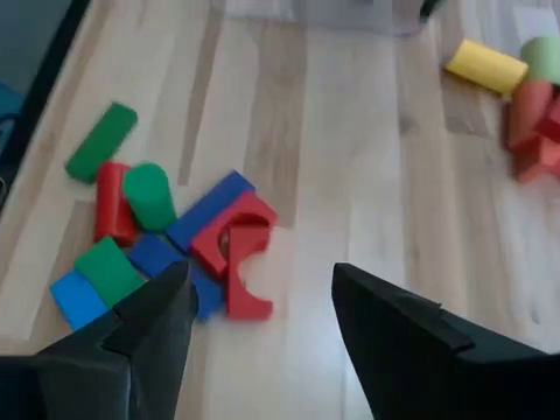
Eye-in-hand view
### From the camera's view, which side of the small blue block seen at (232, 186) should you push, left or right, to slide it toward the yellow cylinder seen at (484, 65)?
Left

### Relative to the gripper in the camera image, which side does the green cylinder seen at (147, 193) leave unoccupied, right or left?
Right

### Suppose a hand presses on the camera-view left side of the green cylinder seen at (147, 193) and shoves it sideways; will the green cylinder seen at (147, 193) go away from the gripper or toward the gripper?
Toward the gripper

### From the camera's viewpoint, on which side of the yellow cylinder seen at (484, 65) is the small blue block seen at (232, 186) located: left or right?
Left

